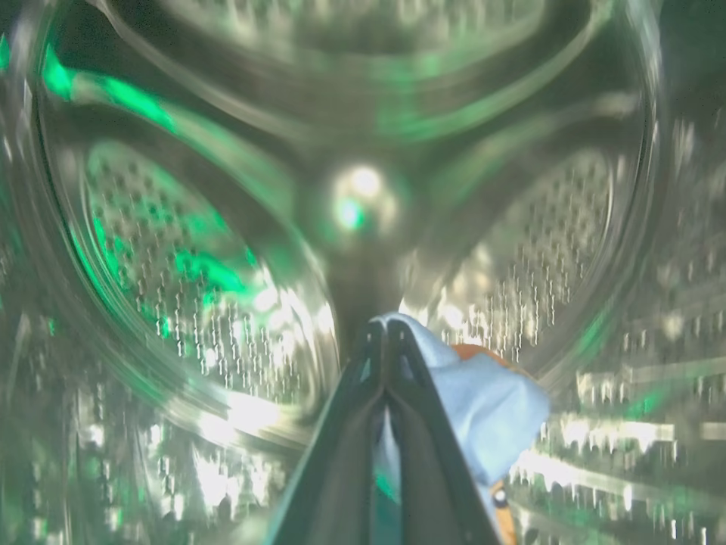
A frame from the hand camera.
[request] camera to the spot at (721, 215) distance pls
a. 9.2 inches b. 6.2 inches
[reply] a. 9.2 inches
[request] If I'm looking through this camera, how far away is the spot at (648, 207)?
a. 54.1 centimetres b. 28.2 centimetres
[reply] b. 28.2 centimetres
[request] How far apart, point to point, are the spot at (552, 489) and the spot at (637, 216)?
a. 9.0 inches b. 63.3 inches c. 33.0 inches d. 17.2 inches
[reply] a. 9.0 inches
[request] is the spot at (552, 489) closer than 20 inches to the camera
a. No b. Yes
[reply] b. Yes
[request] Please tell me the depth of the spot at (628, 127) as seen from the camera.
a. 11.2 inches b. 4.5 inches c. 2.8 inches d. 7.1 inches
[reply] a. 11.2 inches
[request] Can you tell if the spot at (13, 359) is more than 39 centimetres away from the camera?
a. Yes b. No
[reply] b. No
